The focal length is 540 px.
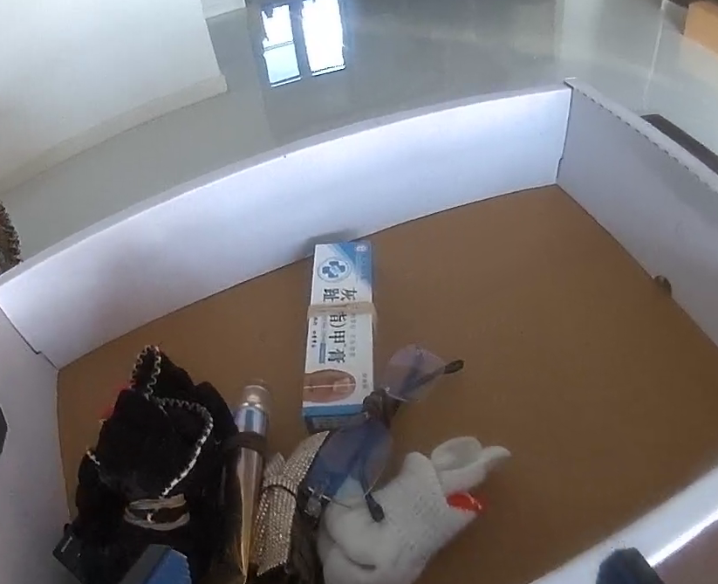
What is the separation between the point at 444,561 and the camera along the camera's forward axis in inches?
9.53

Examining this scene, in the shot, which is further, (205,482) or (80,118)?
(80,118)

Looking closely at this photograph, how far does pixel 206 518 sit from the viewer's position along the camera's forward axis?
0.227m

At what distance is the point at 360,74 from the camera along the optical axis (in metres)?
1.971

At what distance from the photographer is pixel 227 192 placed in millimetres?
360

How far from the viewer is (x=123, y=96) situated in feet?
5.161

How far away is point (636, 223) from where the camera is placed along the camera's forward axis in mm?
372

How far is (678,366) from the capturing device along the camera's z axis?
0.305 meters

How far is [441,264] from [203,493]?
238mm

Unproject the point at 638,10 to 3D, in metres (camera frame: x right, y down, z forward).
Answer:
(1.547, -1.739, 2.543)

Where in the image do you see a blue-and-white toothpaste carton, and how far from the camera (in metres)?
(341, 337), 0.325 metres

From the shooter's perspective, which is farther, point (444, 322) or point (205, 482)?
point (444, 322)

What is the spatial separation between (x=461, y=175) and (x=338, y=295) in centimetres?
15.2

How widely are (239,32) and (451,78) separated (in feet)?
4.122

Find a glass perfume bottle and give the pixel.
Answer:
[249,450]

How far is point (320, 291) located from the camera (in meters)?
0.353

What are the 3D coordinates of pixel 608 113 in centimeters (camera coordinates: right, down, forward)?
(18.6, -14.6, 37.0)

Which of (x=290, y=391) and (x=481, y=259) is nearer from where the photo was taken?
(x=290, y=391)

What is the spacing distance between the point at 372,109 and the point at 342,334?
5.185 ft
